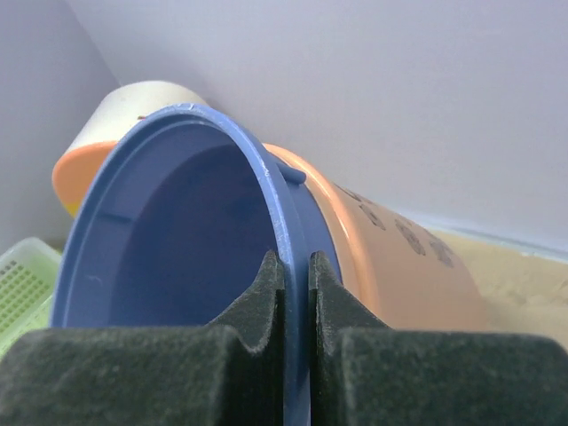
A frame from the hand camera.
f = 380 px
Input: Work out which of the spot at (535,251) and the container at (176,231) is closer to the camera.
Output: the container at (176,231)
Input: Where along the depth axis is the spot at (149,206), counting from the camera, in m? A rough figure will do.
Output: around 0.25 metres
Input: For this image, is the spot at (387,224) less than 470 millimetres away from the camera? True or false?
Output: true
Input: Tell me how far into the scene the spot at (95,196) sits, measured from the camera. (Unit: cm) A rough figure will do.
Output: around 25 centimetres
